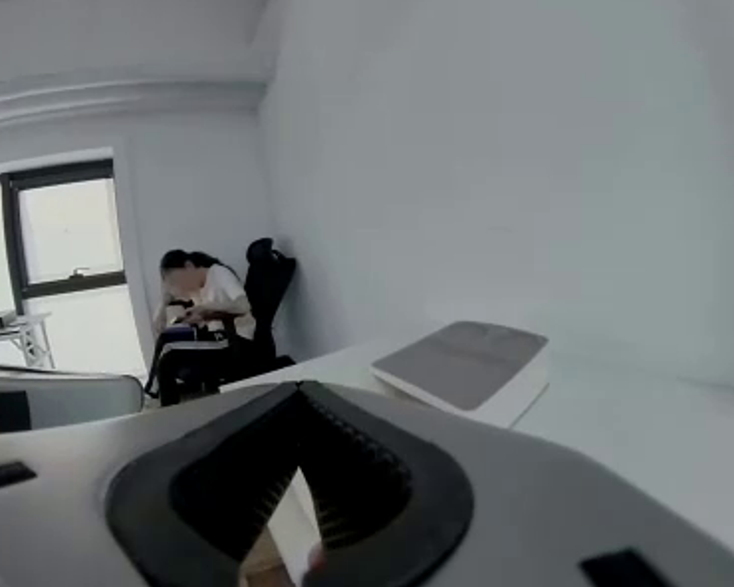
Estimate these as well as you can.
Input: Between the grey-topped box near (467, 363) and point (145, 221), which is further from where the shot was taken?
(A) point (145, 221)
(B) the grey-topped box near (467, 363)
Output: A
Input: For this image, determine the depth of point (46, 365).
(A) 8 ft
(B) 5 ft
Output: B
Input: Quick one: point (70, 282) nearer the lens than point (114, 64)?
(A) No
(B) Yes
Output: A
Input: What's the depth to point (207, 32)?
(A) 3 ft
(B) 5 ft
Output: B
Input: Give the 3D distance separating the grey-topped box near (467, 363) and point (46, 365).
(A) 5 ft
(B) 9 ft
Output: B
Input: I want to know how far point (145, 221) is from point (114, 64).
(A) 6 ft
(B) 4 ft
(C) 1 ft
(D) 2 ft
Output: B
